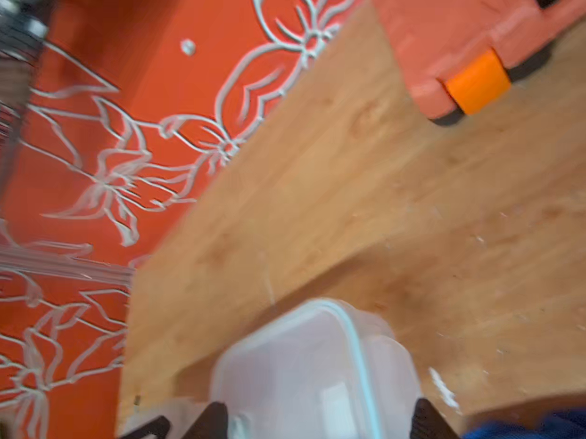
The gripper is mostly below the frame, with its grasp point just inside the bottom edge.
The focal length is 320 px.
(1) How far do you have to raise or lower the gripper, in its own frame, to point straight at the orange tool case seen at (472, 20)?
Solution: The gripper's vertical error to the orange tool case seen at (472, 20), expressed in its own frame, is 11.7 cm up.
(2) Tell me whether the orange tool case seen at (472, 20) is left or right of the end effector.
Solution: Compared with the jaws, the orange tool case seen at (472, 20) is off to the right.
